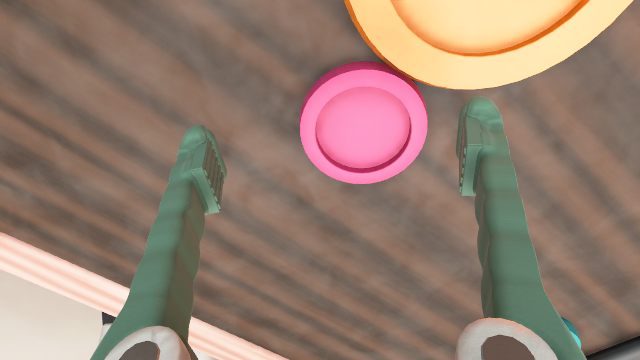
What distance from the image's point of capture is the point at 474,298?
0.365 metres

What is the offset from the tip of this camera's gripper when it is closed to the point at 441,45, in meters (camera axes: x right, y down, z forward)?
(0.070, -0.065, 0.039)

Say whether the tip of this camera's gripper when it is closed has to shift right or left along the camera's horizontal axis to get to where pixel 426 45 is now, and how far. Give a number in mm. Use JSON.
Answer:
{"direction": "right", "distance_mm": 59}

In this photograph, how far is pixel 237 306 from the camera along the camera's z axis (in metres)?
0.402

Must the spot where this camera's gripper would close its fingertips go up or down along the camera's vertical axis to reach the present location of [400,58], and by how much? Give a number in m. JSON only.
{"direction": "up", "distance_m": 0.056}

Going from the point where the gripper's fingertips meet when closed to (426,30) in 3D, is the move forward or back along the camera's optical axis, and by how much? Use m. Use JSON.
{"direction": "forward", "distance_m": 0.035}

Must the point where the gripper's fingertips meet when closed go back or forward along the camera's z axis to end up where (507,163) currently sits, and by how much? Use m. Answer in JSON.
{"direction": "back", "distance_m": 0.056}

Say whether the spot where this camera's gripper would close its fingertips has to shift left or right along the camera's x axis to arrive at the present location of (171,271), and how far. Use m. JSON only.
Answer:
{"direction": "left", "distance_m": 0.052}

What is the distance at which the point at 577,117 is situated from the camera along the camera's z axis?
24.3 centimetres

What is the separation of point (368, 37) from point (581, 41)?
0.417ft

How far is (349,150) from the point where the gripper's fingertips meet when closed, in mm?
89

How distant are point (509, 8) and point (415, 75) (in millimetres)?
64

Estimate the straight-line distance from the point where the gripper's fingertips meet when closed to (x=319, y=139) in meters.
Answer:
0.085

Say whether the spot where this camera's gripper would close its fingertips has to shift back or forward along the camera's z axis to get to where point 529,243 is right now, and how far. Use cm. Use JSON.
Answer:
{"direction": "back", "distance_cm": 8.6}

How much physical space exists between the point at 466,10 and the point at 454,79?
40 millimetres

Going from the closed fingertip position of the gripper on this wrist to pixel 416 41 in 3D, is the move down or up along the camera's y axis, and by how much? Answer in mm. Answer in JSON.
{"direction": "up", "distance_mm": 64}

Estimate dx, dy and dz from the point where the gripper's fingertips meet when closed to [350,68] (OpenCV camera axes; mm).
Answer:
(13, -53, 49)

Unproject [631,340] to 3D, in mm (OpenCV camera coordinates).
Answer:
(354, 182, 383)

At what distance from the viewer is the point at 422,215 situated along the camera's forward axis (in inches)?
11.98

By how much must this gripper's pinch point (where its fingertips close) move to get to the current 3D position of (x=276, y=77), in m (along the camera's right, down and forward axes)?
(-0.038, -0.052, 0.065)
